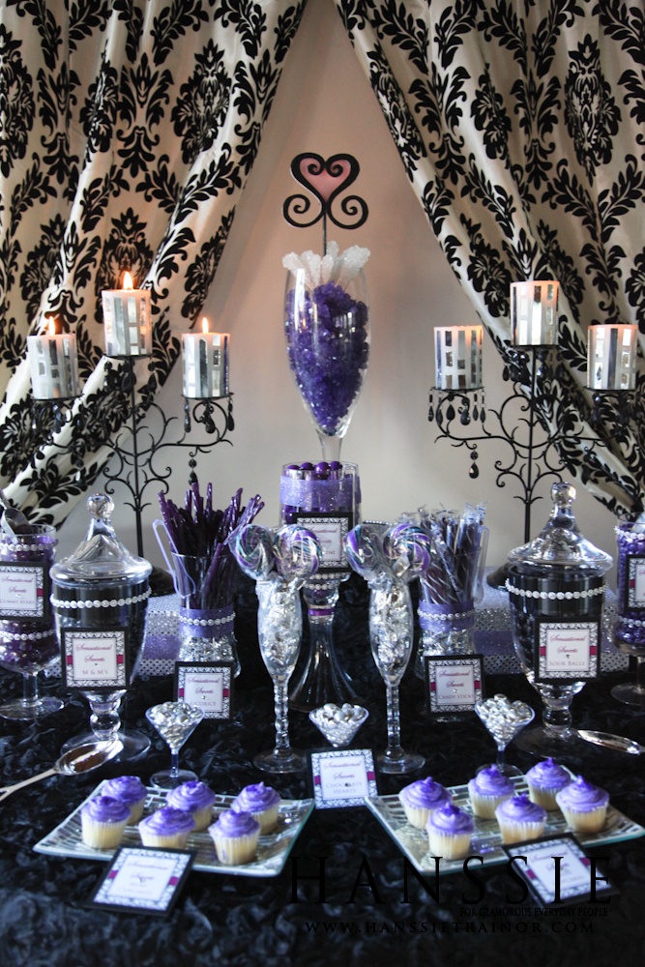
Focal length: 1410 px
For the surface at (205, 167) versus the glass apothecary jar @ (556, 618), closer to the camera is the glass apothecary jar @ (556, 618).
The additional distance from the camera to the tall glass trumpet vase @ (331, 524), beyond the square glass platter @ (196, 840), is 1.3 feet.
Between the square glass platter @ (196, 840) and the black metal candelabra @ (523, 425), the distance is 3.9 feet.
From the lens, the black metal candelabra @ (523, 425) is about 8.8 feet away.
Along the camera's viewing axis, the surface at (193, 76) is 8.3 feet out.
